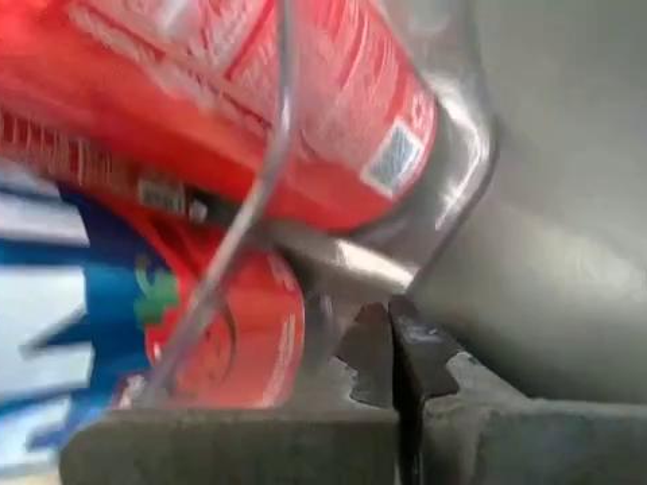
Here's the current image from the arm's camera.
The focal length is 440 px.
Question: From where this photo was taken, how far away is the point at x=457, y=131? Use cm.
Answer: ~14 centimetres.

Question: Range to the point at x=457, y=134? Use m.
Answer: ~0.14 metres.

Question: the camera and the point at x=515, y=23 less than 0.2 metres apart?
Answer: Yes.

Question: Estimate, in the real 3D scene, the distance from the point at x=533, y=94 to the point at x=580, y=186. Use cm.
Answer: ~3 centimetres.

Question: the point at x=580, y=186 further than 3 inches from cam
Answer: Yes.

